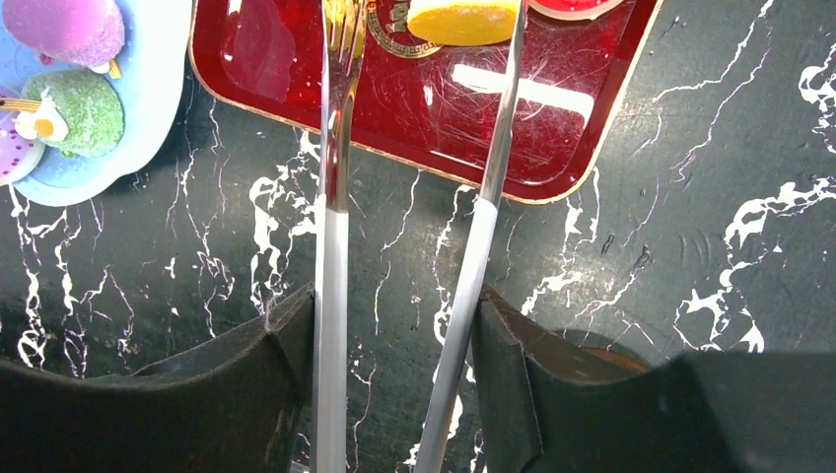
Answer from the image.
**Question:** If you stood in front of the camera, facing it, which way, left or right, would you turn your head to look straight at the green cake?
**Answer:** right

**Question:** During a left-to-right gripper sweep in the camera's view, is the green cake reached before or after the gripper's present spot?
**Answer:** before

